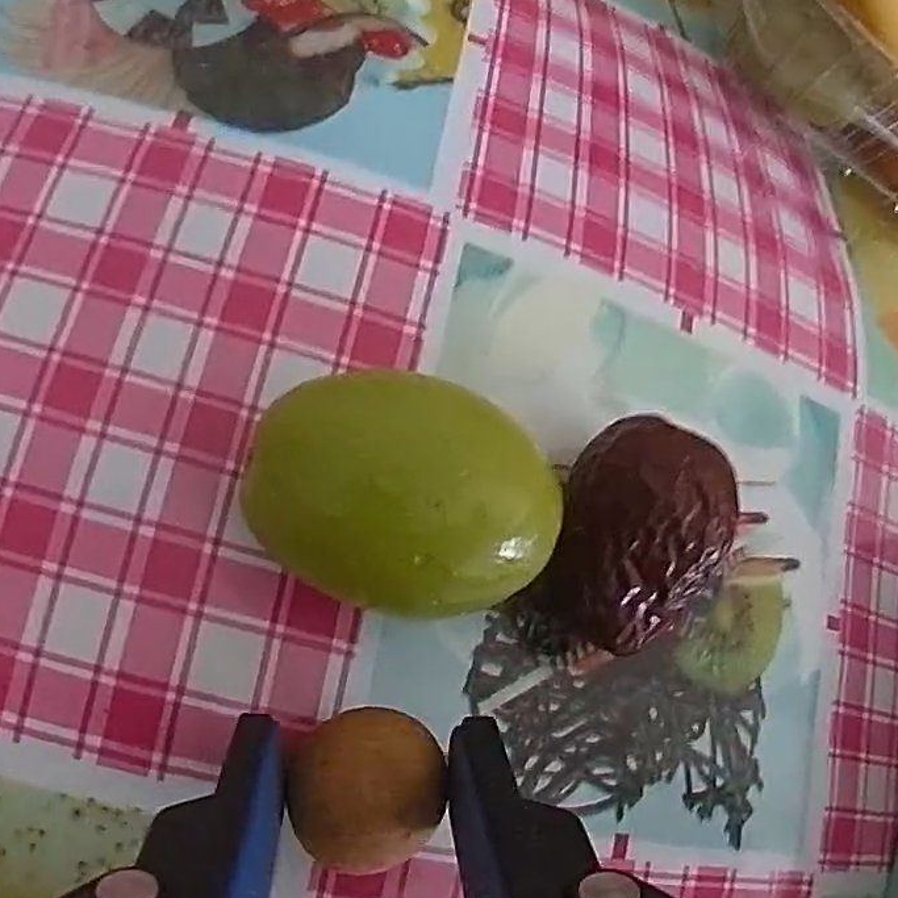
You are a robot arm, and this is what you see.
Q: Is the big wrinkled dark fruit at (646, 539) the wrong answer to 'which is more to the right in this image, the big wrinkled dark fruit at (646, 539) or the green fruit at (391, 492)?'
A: no
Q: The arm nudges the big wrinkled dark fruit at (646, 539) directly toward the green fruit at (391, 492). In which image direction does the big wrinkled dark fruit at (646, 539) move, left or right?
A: left
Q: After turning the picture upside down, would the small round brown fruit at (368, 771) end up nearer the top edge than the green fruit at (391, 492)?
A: yes
